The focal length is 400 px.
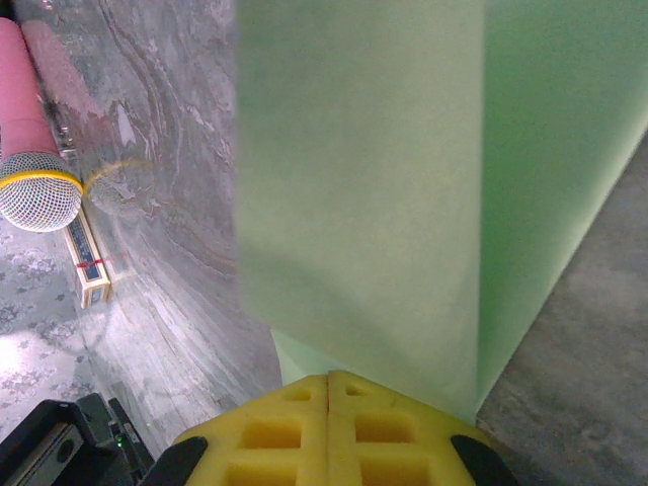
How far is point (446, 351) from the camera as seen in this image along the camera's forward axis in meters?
0.067

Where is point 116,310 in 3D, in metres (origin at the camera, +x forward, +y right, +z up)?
(0.318, -0.169, -0.054)

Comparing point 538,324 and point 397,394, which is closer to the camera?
point 538,324

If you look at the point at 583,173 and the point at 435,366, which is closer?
the point at 583,173

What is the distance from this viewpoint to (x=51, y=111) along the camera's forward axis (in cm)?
31.4

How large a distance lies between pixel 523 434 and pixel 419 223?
0.118 feet

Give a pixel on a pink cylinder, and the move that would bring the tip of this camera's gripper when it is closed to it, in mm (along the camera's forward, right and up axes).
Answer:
(25, 112), offset (192, -219, 131)

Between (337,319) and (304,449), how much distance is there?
32mm

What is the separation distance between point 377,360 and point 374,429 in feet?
0.047

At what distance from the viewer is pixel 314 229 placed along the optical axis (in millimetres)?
87

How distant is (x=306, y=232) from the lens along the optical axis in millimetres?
89

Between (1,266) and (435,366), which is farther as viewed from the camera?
(1,266)

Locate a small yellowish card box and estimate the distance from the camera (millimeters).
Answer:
(86, 265), 302 millimeters

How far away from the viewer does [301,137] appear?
8.3 centimetres

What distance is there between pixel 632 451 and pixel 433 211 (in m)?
0.040

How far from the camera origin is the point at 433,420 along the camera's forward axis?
0.068 metres

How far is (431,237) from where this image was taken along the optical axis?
0.209 feet

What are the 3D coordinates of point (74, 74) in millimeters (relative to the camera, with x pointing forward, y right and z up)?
(221, -142, 96)

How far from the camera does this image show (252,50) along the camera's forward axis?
0.286 ft
